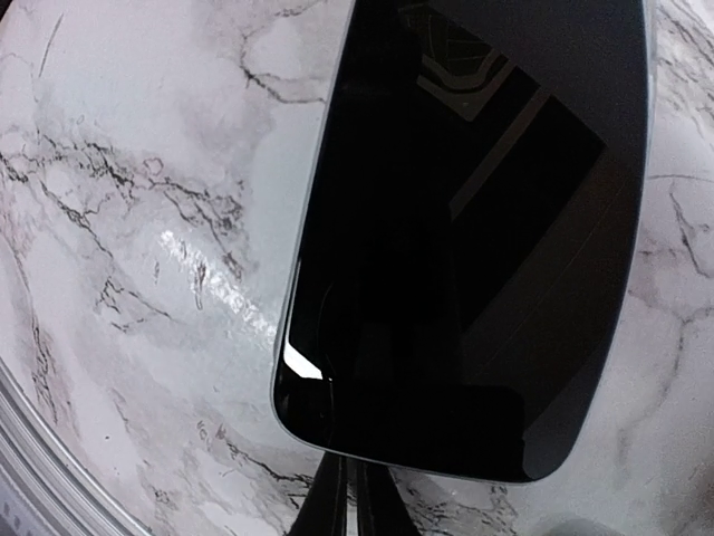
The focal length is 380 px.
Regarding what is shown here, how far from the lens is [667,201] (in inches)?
3.14

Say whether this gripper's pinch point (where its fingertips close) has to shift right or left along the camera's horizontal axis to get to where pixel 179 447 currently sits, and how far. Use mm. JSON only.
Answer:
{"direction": "left", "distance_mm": 54}

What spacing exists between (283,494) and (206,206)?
0.282ft

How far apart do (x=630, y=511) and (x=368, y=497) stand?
98mm

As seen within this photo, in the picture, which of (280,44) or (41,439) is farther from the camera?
(41,439)

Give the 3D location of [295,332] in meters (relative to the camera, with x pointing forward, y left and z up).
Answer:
(0.082, 0.011, -0.014)

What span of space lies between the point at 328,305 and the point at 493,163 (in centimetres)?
4.7

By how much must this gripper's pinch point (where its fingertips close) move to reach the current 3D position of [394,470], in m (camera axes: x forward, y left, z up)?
(0.002, -0.012, -0.005)

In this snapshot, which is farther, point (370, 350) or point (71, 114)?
point (71, 114)

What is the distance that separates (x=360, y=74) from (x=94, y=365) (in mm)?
121

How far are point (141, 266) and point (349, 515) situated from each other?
3.75 inches

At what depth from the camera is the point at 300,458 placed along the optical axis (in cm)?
9.8

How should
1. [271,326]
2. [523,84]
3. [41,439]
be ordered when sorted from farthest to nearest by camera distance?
[41,439]
[271,326]
[523,84]

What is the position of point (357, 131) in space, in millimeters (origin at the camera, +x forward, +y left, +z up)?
(82, -2, 30)

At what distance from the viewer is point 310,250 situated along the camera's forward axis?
83 millimetres

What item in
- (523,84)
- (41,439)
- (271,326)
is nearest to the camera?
(523,84)

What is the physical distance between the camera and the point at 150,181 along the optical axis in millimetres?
100

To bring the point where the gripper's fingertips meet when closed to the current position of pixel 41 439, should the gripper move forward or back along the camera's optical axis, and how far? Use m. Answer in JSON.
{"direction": "forward", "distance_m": 0.024}

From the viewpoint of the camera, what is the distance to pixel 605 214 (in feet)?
0.25

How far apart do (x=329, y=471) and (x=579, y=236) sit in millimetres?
77

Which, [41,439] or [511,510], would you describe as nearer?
[511,510]

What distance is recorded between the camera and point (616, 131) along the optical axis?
75mm

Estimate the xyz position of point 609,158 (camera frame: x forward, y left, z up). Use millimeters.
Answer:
(75, -63, 26)

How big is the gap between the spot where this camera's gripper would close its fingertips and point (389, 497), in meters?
0.03

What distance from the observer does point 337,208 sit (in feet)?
0.27

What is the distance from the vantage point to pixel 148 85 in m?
0.10

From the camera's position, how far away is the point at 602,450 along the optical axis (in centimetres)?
8.6
